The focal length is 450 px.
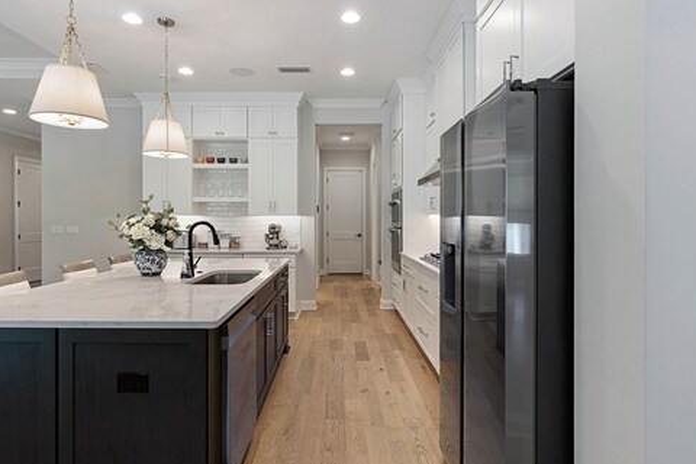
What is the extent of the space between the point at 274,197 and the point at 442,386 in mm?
4273

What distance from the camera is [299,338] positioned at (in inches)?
186

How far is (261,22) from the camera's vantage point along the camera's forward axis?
388 cm

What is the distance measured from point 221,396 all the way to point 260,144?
4613mm

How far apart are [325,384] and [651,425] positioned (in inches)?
102

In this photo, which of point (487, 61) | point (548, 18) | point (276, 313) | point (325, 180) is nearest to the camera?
point (548, 18)

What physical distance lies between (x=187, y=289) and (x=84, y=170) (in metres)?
4.90

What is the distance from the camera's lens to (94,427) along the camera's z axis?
164 centimetres

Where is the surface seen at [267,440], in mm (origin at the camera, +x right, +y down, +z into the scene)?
(-451, 1166, 2476)

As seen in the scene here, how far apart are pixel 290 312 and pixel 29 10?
3.92 metres

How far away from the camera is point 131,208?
627cm

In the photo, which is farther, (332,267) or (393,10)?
(332,267)

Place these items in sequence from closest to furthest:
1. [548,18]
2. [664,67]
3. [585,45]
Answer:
[664,67]
[585,45]
[548,18]

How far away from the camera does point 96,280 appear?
2.66 metres

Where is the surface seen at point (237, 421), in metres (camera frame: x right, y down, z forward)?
(-0.48, 0.83, 1.93)

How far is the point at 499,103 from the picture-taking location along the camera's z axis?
141 centimetres

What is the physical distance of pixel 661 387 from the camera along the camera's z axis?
100cm

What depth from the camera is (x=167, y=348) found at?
166 centimetres

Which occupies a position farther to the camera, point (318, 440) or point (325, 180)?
point (325, 180)

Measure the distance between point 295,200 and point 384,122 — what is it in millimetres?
1797

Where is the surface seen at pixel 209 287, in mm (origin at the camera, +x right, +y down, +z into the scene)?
(-743, 302, 2402)

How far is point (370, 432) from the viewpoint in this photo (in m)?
2.58

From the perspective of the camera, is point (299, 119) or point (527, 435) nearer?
point (527, 435)
